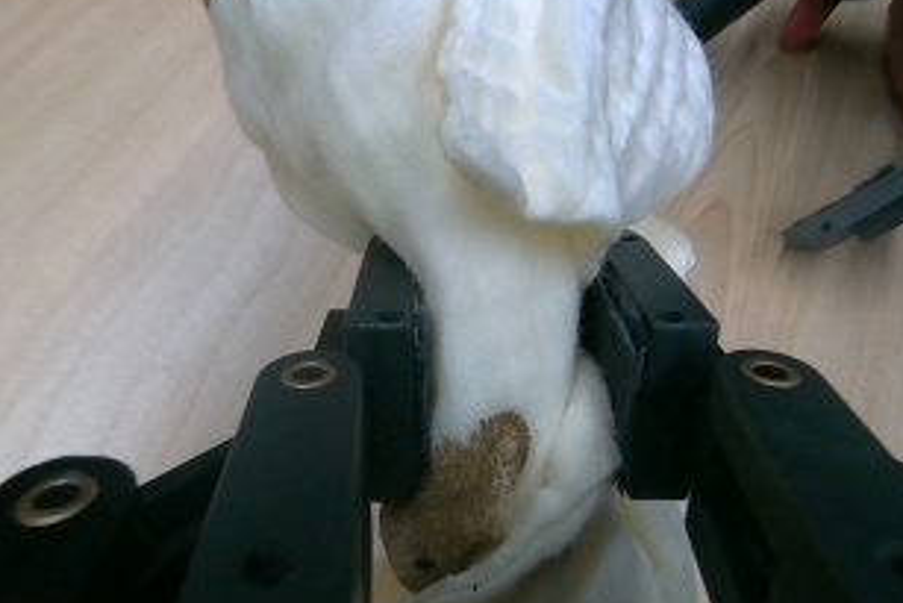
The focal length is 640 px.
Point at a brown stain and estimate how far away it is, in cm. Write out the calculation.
Location: (445, 527)
Opposite edges: (394, 570), (527, 436)
Apparent size = sqrt((527 - 394)^2 + (570 - 436)^2) = 189 px
Physical size ≈ 2.6 cm
Distance from the camera = focal length * physical size / apparent size = 640 * 2.6 / 189 = 8.8 cm
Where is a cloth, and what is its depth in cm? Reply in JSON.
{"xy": [466, 69], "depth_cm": 8.1}
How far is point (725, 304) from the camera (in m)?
0.199
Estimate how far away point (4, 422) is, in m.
0.152
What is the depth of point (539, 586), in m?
0.090
